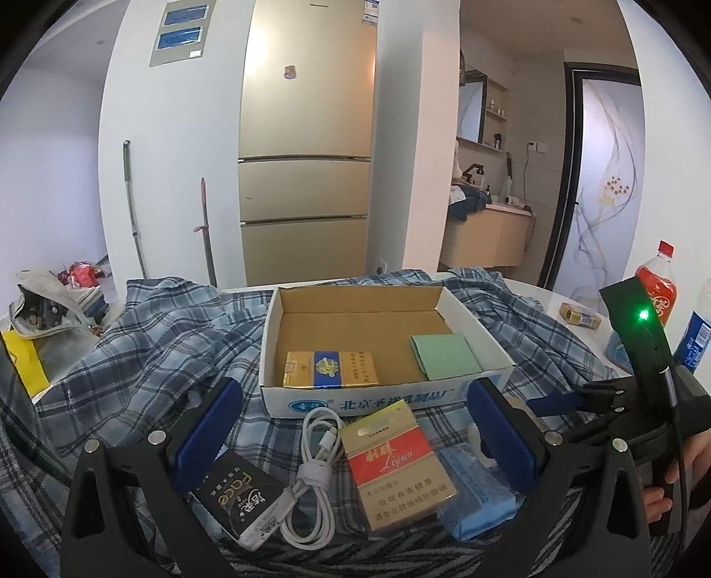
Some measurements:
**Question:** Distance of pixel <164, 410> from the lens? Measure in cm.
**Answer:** 17.5 cm

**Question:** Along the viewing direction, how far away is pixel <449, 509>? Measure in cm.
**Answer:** 12.8 cm

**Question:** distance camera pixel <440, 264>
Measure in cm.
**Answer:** 164.0 cm

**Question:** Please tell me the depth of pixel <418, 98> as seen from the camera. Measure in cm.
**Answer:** 101.8 cm

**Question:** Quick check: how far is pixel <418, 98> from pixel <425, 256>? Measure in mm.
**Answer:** 839 mm

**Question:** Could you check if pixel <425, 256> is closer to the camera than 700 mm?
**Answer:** no

